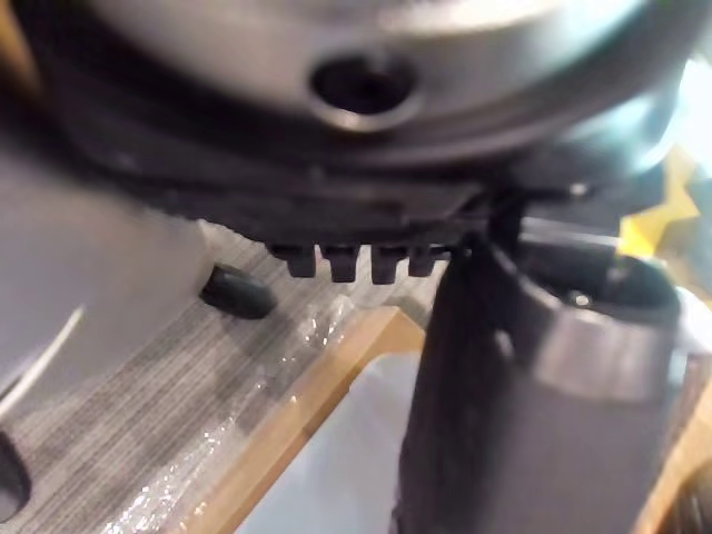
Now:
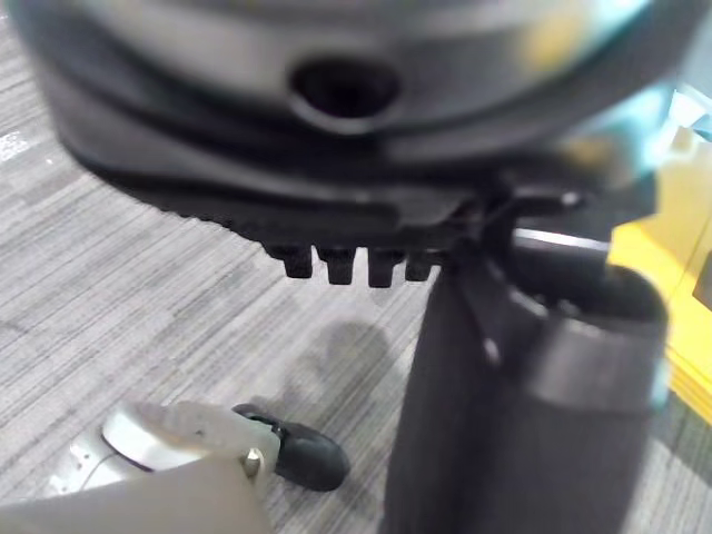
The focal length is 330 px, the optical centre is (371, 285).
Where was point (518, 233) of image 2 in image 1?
moved
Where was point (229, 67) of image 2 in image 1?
moved
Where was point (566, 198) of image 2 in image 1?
moved
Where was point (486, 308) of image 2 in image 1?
on the gripper
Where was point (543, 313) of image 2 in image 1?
moved
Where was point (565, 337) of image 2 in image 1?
moved
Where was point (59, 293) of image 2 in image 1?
out of view
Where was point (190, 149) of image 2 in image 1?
moved
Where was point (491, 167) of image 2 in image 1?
on the gripper
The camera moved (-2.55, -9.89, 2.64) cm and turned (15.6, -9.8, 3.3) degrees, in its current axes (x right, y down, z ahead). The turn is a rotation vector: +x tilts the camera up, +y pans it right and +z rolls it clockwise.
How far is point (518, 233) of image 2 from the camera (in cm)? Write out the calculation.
Same point in image 1: it moved, so can't triangulate
Estimated depth: about 5.2 cm
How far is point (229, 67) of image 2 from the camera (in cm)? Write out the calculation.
Same point in image 1: it moved, so can't triangulate
Estimated depth: about 4.1 cm
